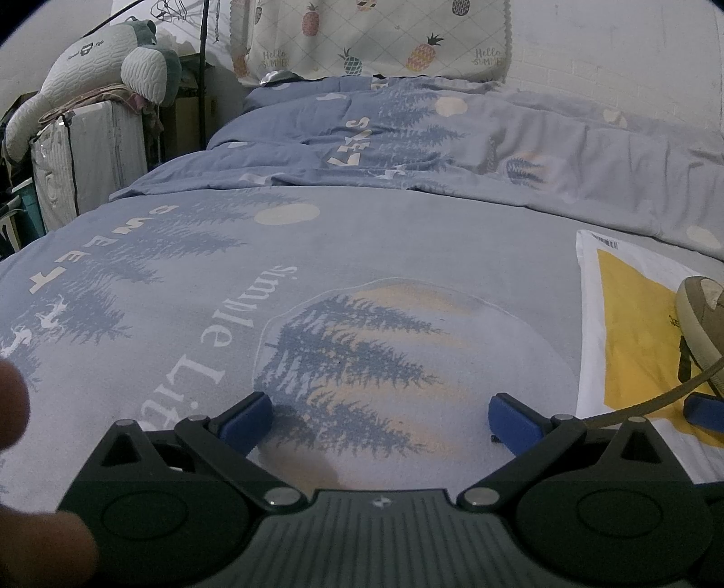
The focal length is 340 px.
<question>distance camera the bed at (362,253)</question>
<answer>28.9 cm.</answer>
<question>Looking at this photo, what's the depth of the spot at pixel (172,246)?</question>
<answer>30.8 cm.</answer>
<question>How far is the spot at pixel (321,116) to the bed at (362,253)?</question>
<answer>73.3 cm.</answer>
